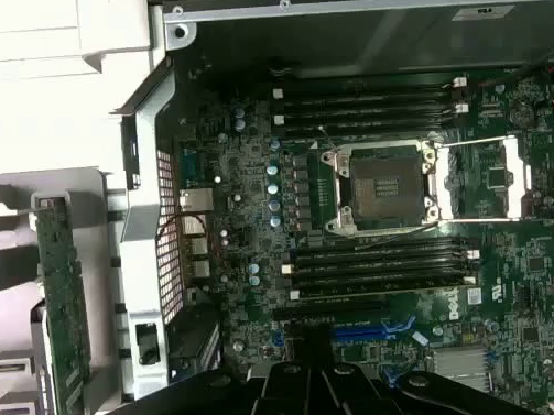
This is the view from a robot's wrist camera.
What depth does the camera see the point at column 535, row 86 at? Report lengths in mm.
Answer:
around 351 mm
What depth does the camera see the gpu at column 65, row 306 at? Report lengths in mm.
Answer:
around 315 mm
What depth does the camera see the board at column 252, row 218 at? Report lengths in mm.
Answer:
around 354 mm
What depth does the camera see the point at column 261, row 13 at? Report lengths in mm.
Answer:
around 202 mm
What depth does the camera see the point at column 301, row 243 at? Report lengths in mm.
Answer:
around 354 mm
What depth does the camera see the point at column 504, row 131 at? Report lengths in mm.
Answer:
around 351 mm
